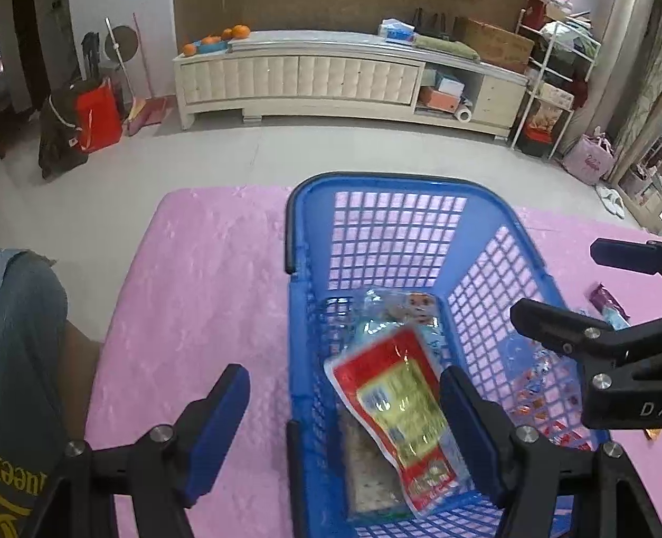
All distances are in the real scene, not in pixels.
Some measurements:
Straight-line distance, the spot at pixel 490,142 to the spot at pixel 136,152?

about 70 in

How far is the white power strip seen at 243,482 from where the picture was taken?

not visible

